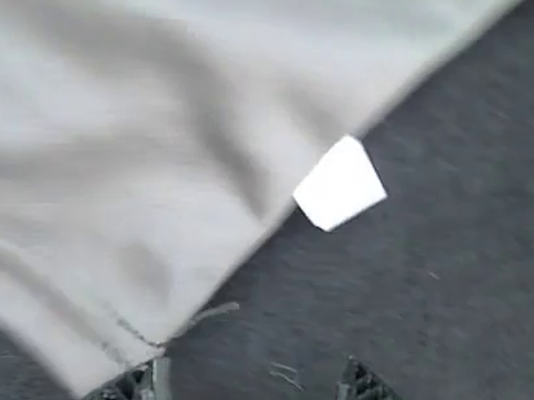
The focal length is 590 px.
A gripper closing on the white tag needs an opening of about 0.025 m.
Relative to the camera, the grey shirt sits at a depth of 0.153 m.
